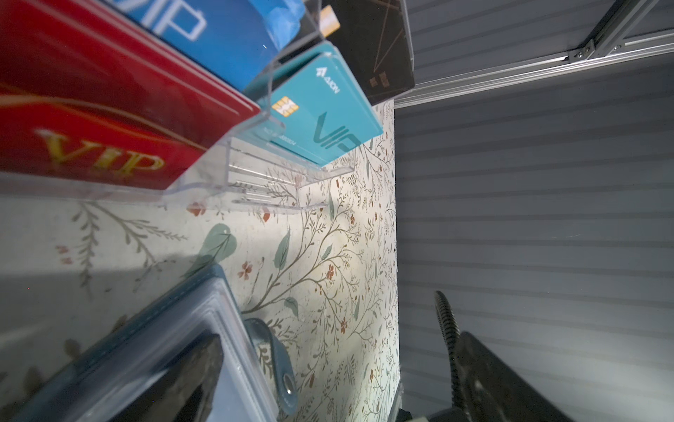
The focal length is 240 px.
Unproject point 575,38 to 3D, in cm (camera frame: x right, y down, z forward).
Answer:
(51.4, -34.8, 50.8)

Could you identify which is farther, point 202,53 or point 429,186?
point 429,186

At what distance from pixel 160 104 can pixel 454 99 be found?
746mm

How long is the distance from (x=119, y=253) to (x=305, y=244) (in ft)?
0.453

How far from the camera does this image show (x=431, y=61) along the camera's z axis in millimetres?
580

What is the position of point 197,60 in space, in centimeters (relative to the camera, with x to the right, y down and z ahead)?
(-4.2, -4.2, 7.1)

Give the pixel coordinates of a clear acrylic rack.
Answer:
(237, 175)

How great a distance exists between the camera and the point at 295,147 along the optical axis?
0.142 m

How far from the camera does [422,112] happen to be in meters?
0.686

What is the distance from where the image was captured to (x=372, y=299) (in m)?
0.411

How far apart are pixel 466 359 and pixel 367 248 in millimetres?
307

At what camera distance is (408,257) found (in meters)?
0.679

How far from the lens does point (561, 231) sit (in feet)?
1.788

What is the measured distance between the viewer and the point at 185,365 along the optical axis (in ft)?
0.247

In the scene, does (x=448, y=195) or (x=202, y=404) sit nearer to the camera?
(x=202, y=404)

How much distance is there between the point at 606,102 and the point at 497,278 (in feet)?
1.433

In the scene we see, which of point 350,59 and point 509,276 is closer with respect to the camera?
point 350,59

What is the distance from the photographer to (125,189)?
0.085m
